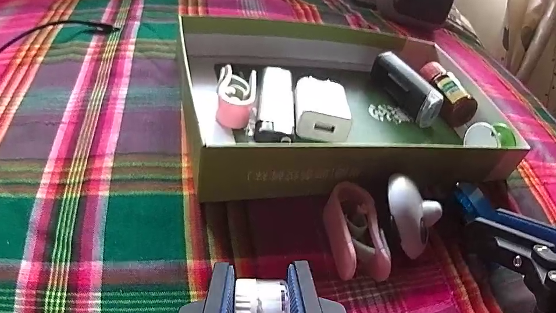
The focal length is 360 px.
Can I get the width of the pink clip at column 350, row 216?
The physical width of the pink clip at column 350, row 216 comes out to 2.4 centimeters.
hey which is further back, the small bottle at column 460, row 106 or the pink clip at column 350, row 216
Comparing the small bottle at column 460, row 106 with the pink clip at column 350, row 216, the object at greater depth is the small bottle.
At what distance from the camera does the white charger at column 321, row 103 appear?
The white charger at column 321, row 103 is at a depth of 20.7 centimeters.
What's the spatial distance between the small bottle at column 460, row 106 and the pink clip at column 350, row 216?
The distance from the small bottle at column 460, row 106 to the pink clip at column 350, row 216 is 16.2 centimeters.
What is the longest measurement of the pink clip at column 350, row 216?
In real life, the pink clip at column 350, row 216 is about 4.6 centimeters long.
